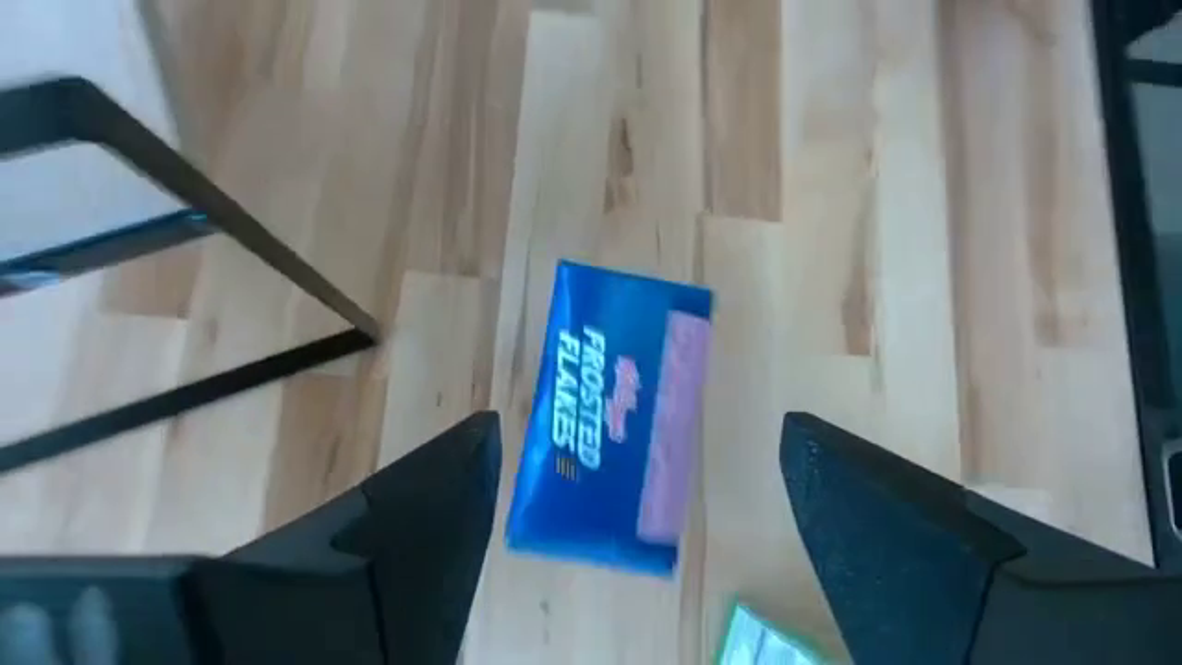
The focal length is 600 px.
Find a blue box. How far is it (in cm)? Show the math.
Pixel: (619, 416)
Edges: (589, 560), (642, 278)
Size in the image = sqrt((642 - 589)**2 + (560 - 278)**2) = 287 px
Physical size ~ 6.9 cm
Depth = focal length * physical size / size in the image = 600 * 6.9 / 287 = 14.4 cm
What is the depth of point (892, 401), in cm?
28.1
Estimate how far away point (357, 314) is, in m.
0.24
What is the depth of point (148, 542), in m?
0.24
